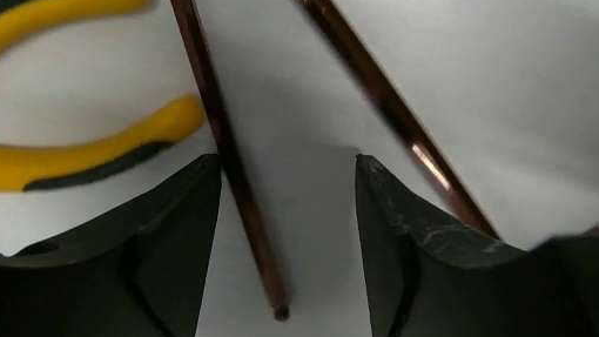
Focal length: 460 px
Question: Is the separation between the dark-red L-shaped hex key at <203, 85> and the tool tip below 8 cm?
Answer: yes

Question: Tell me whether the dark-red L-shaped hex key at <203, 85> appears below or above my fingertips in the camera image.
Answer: above

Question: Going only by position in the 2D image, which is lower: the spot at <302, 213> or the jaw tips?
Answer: the spot at <302, 213>

